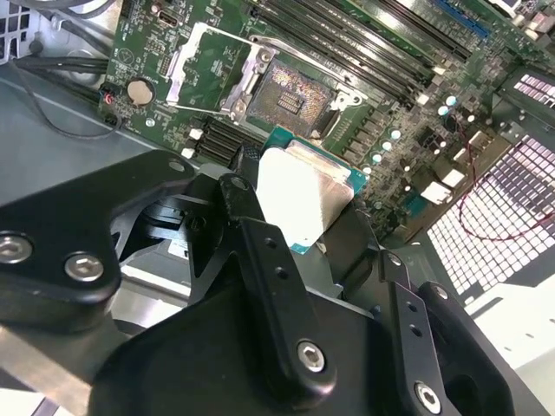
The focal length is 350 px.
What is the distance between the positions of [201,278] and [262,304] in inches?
1.44

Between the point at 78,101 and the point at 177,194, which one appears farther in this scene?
the point at 78,101

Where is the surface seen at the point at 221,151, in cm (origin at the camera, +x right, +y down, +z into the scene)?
(-4.9, -5.0, 31.3)

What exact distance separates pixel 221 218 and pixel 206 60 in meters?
0.211

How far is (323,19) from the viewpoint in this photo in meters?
0.248

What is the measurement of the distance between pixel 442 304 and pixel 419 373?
4.1 centimetres

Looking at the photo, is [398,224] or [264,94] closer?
[264,94]

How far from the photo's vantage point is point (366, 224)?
0.442 ft

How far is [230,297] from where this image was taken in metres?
0.074

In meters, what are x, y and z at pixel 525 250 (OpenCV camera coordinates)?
(0.164, 0.029, 0.224)

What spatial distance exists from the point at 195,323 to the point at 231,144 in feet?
0.842

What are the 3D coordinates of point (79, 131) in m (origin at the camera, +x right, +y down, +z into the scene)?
(-0.158, -0.061, 0.275)

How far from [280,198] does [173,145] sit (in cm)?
20.2

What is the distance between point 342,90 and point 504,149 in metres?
0.137

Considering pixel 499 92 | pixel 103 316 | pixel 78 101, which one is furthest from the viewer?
pixel 78 101

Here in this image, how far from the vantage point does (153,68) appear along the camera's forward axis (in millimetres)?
274

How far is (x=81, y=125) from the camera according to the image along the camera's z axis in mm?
282

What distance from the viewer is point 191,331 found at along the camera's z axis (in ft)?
0.208

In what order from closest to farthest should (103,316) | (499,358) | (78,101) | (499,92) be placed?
1. (103,316)
2. (499,358)
3. (499,92)
4. (78,101)

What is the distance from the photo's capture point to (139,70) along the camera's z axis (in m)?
0.275

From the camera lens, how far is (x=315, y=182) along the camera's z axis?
14.0cm

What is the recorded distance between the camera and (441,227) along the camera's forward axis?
0.301 metres

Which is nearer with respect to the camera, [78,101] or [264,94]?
[264,94]
